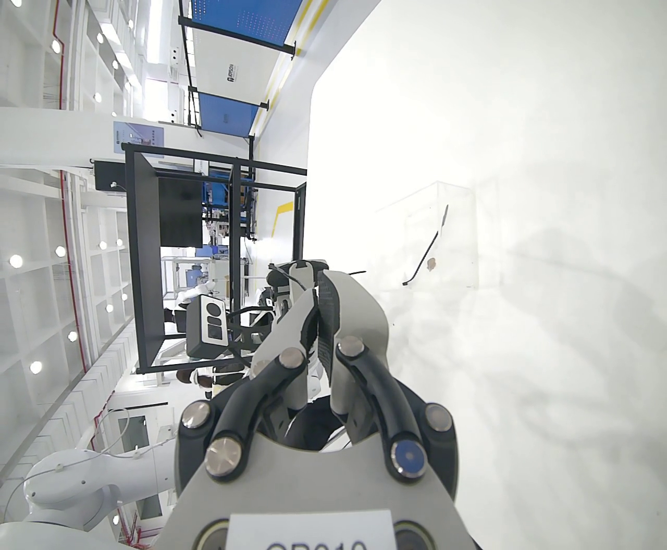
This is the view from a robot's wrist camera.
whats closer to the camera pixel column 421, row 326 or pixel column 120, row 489 pixel column 421, row 326
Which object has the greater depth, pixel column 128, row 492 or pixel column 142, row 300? pixel column 142, row 300
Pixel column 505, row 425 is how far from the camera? 19.5 centimeters
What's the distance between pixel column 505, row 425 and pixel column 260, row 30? 382.8 centimeters
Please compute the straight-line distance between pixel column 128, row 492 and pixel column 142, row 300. 54.5 centimeters
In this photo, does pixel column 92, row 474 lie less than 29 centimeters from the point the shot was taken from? no
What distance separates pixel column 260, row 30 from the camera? 258.1 centimeters
